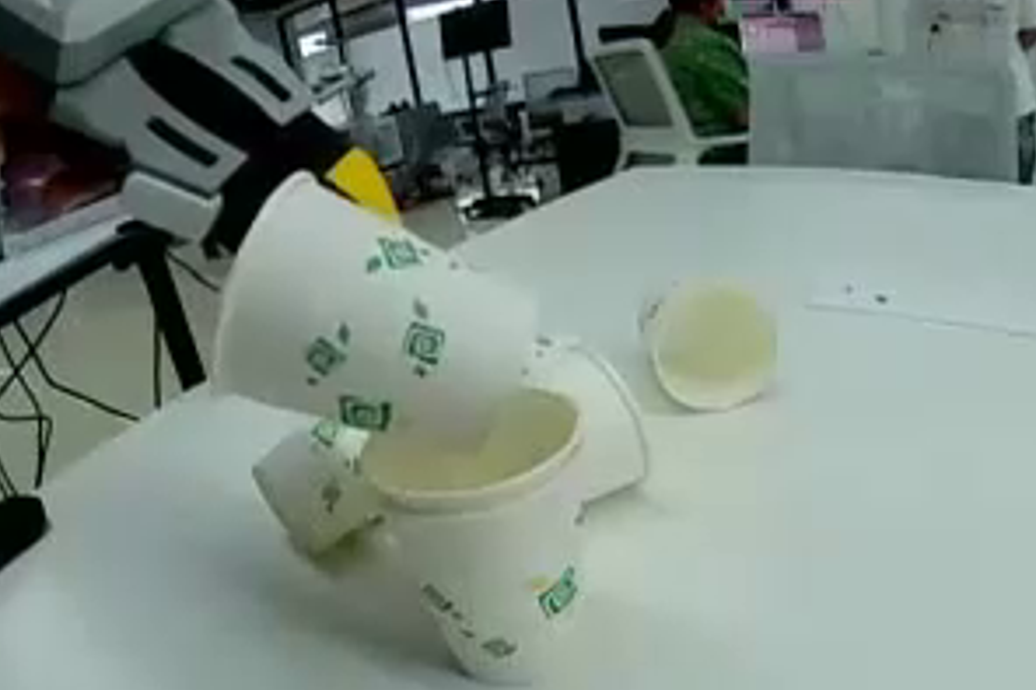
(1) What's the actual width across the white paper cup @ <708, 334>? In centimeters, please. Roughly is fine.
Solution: Approx. 8 cm
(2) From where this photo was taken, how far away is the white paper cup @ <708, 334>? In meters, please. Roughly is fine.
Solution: Approx. 0.41 m
